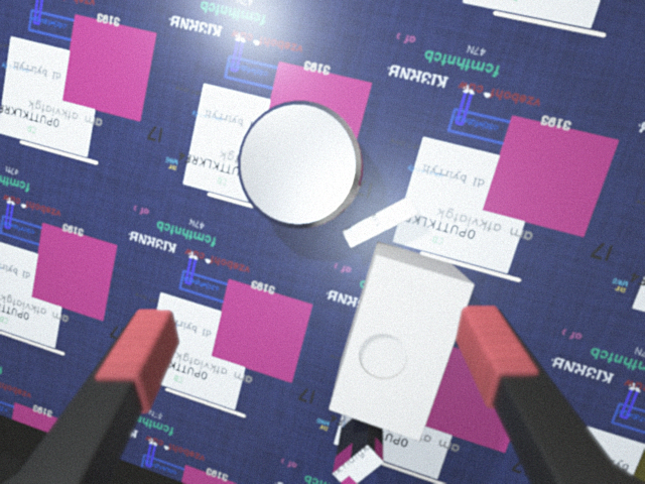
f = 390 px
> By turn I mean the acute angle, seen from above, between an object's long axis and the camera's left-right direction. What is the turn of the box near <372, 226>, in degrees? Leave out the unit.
28
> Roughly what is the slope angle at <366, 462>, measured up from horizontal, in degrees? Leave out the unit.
0
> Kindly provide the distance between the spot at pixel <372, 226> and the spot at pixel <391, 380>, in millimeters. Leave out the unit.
102
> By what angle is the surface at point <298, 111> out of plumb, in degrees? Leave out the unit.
90
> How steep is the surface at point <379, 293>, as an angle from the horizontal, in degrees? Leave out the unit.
0
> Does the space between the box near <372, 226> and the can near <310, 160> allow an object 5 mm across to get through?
Yep
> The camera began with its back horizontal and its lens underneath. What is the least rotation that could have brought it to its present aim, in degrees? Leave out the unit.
11
